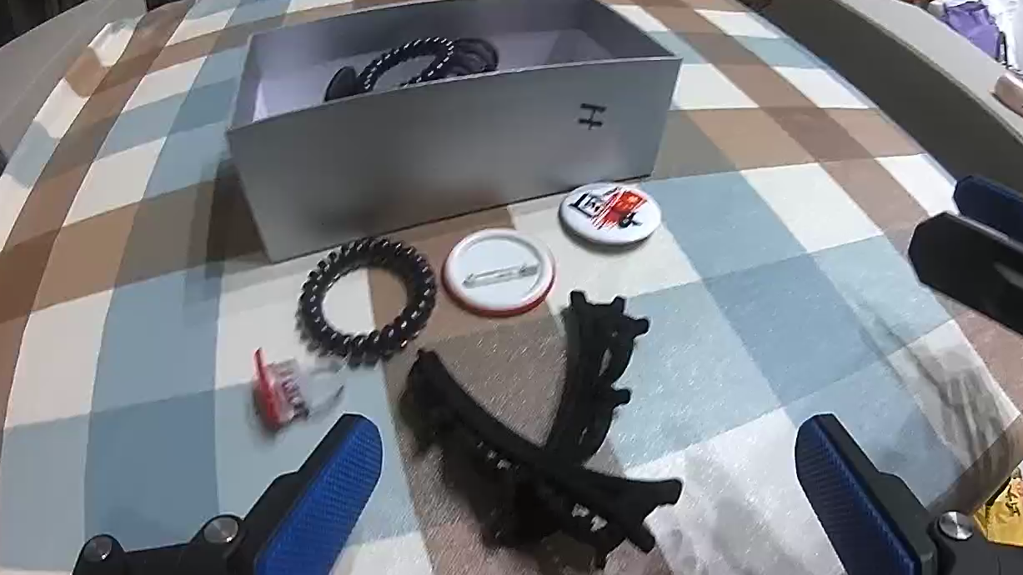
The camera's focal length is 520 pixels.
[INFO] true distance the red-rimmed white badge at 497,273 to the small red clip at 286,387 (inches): 3.4
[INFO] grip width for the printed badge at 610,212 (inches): 1.7
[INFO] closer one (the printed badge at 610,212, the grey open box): grey open box
